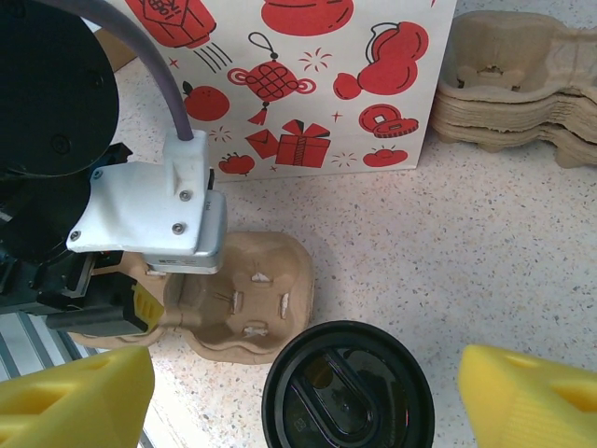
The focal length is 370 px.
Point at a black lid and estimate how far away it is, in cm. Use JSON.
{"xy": [347, 392], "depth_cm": 18.4}
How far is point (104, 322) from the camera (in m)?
0.212
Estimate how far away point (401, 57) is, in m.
0.248
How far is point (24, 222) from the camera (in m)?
0.173
